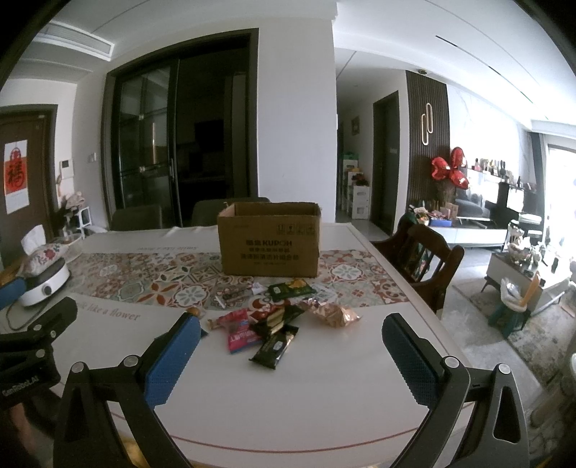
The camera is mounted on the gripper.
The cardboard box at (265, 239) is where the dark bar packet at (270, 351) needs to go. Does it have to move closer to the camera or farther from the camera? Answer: Farther
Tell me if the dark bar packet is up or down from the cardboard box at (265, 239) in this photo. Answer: Down
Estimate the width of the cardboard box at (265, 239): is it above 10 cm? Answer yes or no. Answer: Yes
